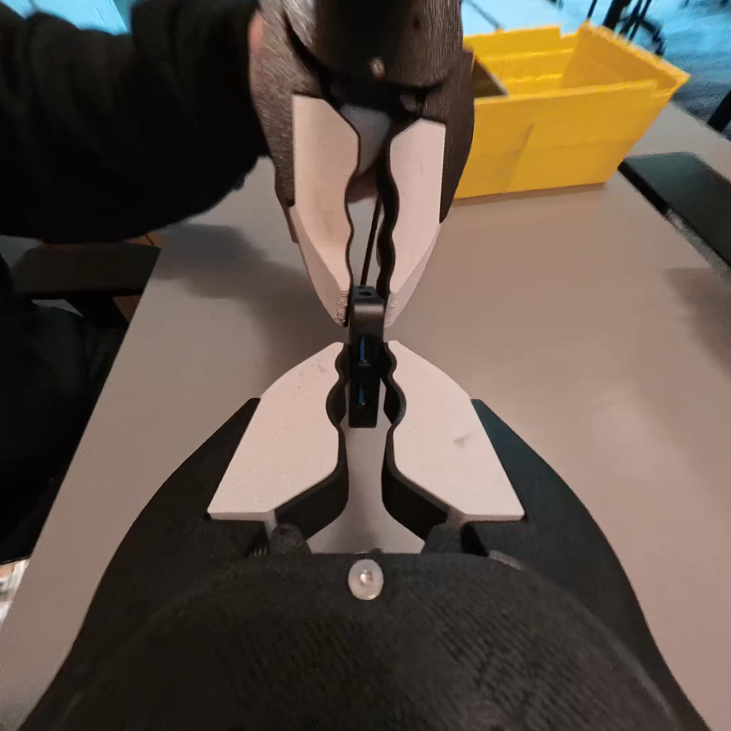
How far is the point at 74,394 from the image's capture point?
1.018ft

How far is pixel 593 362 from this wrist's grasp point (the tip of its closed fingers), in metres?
0.220

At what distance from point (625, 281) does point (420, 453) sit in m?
0.345

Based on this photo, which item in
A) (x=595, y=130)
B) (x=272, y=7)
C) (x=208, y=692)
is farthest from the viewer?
(x=595, y=130)

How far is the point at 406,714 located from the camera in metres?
0.038

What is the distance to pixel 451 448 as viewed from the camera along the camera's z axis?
0.078 meters

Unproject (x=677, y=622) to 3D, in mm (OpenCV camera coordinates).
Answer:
(171, 141, 168)

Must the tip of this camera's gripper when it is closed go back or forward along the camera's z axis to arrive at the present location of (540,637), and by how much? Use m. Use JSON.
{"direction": "back", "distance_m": 0.101}

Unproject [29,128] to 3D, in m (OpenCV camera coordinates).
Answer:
(-0.243, -0.172, 0.222)

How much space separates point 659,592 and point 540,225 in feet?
1.113

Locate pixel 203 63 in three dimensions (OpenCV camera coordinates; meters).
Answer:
(-0.098, -0.183, 0.186)

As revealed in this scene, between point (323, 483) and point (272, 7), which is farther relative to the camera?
point (272, 7)

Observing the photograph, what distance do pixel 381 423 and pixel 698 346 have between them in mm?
275

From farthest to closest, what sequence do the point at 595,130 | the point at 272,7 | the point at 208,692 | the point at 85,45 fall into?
the point at 595,130 > the point at 85,45 > the point at 272,7 > the point at 208,692

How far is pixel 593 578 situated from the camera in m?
0.054

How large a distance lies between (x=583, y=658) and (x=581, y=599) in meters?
0.011

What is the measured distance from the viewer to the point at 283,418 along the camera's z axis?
0.285 feet

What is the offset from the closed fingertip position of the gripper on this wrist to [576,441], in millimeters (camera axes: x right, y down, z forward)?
(153, 63, 78)

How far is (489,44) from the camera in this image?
41.2 cm

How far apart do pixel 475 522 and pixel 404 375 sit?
5.2 centimetres

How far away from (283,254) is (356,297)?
25.5 cm

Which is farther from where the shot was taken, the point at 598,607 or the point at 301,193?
the point at 301,193

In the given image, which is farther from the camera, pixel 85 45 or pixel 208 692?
pixel 85 45

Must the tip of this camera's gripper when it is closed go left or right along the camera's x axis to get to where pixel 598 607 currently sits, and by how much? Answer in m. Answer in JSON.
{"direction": "right", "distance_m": 0.038}

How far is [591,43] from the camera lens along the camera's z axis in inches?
15.40

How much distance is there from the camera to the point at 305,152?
0.411 ft

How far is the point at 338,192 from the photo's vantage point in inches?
5.15
